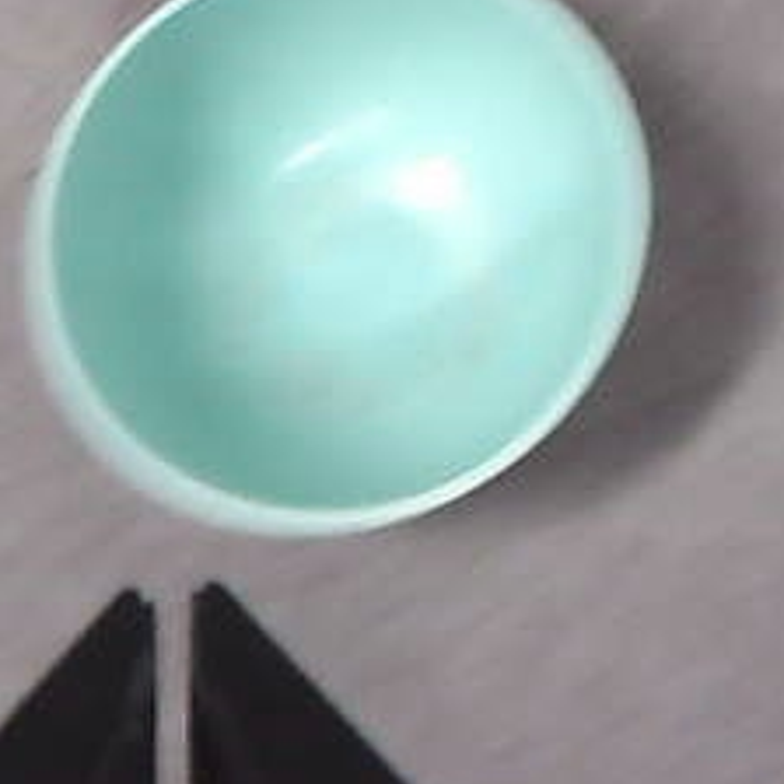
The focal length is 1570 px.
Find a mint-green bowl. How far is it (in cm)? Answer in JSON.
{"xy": [341, 211], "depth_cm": 36.5}
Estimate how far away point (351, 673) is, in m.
0.337
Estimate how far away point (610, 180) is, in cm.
31.1
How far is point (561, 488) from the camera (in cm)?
33.7
